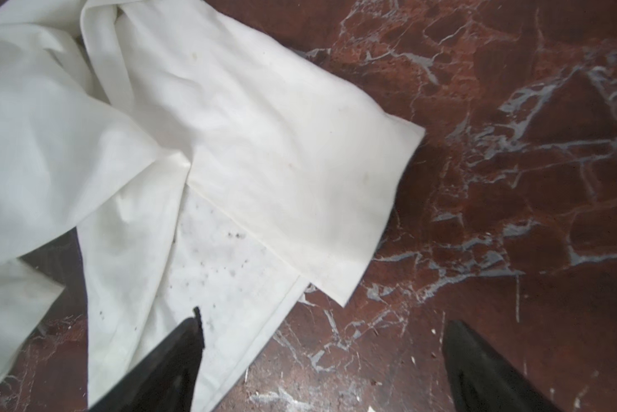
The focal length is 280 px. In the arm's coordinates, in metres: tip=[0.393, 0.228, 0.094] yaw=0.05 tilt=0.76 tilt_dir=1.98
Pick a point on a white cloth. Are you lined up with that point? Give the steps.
White cloth: pixel (219, 165)
Going straight down, the gripper lands at: (360, 291)
Offset right in the picture ≈ -0.100 m
Offset up in the picture ≈ 0.079 m
Picture right, in the arm's axes = (cos(yaw), sin(yaw)) = (cos(0.05), sin(0.05)) = (0.999, 0.050)
Picture up, in the arm's axes = (-sin(yaw), cos(yaw)) = (-0.050, 0.999)
Move = offset right × picture right + offset up × picture up = -0.100 × (0.999, 0.050) + 0.079 × (-0.050, 0.999) = (-0.104, 0.074) m
Target = tip + move = (0.393, 0.228) + (-0.104, 0.074) = (0.289, 0.302) m
Length of the move = √((-0.104)² + 0.074²) = 0.128 m
Lined up (within 0.02 m)? 0.128 ≥ 0.02, so no
